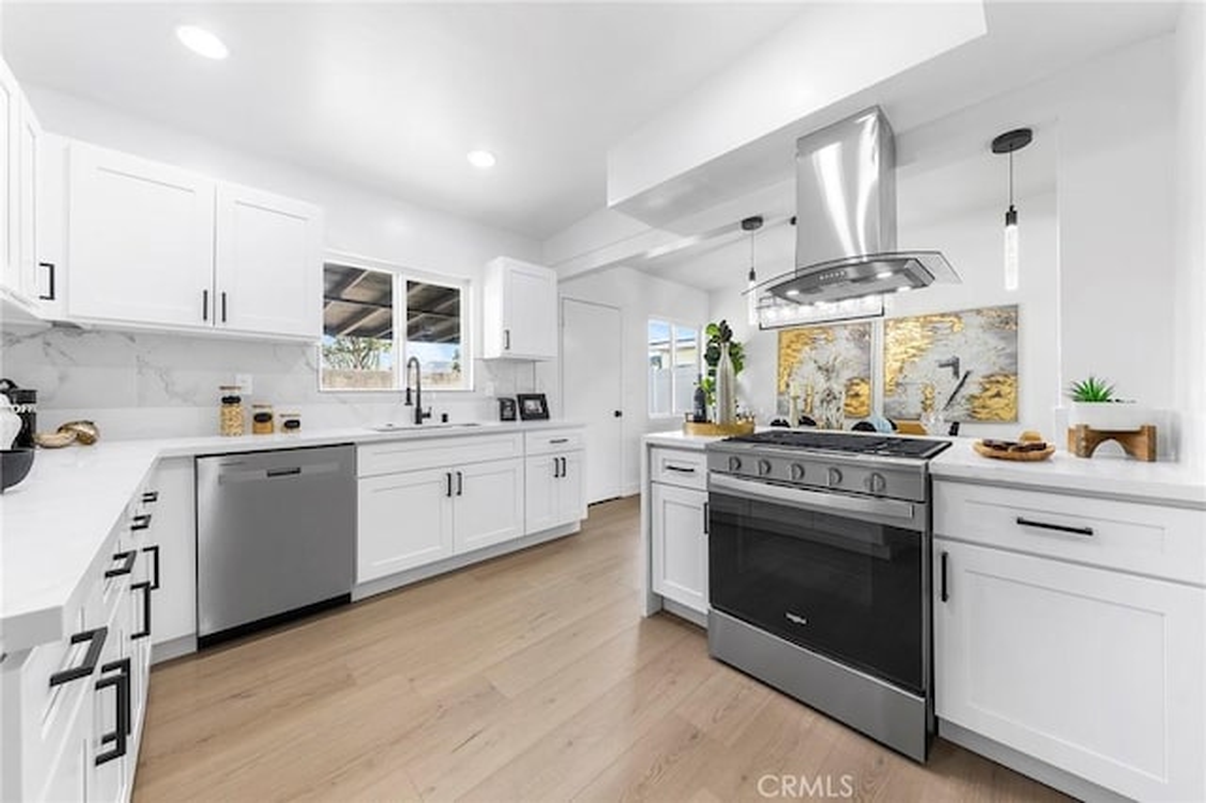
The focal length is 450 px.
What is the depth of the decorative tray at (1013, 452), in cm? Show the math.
Edge pixels: (973, 450), (1053, 454)
Actual span ≈ 26.8 cm
Span in pixels = √((1053 − 973)² + (454 − 450)²) = 80 px
Distance = focal length × actual span / span in pixels = 450 × 26.8 / 80 = 150.8 cm
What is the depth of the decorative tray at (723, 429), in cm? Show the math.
Edge pixels: (683, 429), (754, 429)
Actual span ≈ 36.4 cm
Span in pixels = 754 − 683 = 71 px
Distance = focal length × actual span / span in pixels = 450 × 36.4 / 71 = 230.7 cm
